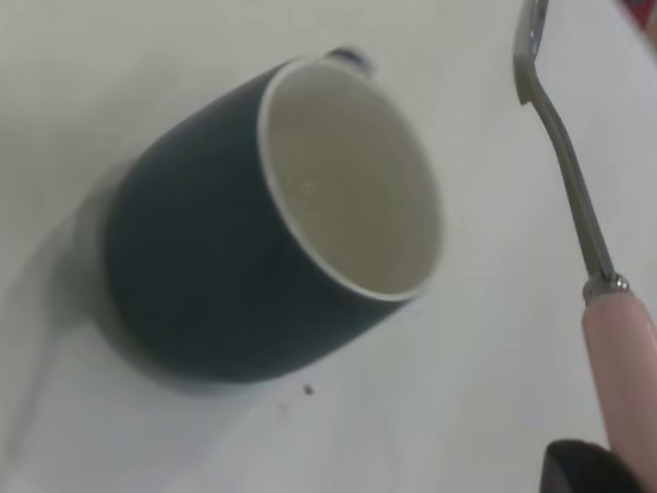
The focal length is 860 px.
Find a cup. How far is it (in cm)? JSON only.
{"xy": [273, 227], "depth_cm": 23.1}
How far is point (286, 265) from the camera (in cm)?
23.5
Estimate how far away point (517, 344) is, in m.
0.443
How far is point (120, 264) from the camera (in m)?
0.282
